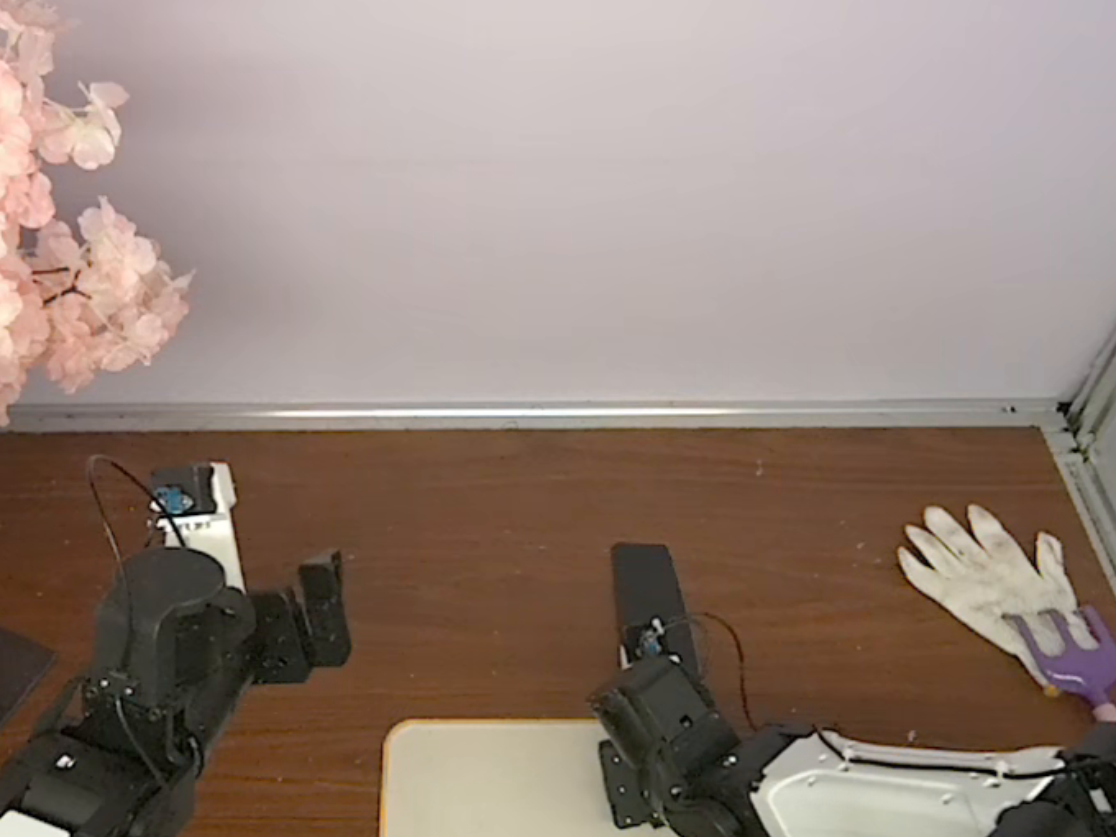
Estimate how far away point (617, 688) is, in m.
0.77
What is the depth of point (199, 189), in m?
1.37
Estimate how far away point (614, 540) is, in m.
1.12
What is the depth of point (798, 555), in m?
1.13
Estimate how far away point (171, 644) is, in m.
0.59
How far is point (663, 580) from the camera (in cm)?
110.5
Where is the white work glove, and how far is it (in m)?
(967, 571), 1.103 m
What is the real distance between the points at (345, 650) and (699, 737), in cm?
23.0
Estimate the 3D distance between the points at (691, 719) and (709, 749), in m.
0.02
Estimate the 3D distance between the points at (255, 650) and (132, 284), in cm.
27.6
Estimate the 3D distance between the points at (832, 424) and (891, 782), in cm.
70.3
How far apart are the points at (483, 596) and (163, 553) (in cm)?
52.1
